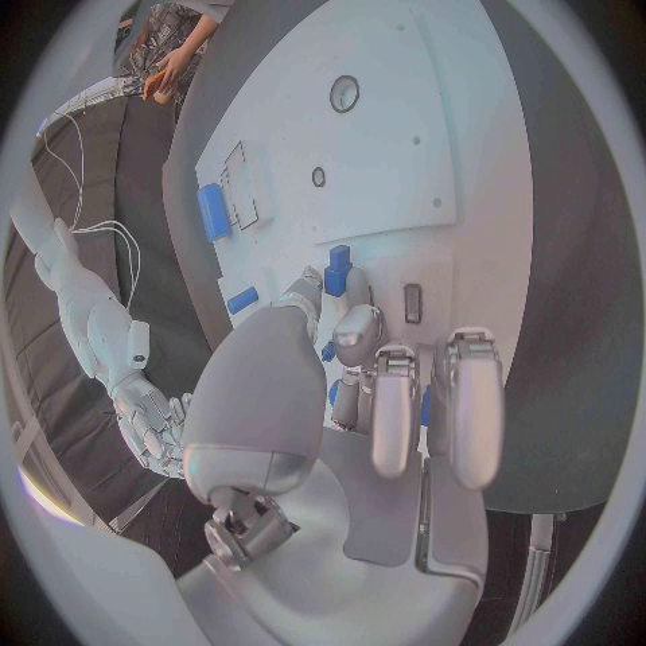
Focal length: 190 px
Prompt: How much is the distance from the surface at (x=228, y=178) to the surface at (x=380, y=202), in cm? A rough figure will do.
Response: Just about 17 cm.

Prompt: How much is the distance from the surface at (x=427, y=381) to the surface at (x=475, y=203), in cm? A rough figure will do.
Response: Just about 11 cm.

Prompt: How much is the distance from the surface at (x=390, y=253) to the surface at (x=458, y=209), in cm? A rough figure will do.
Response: Just about 5 cm.

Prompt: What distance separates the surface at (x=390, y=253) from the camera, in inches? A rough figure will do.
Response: That's 5 in.

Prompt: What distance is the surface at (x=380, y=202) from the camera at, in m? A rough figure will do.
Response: The depth is 0.10 m.

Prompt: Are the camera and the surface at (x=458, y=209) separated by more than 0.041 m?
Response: yes

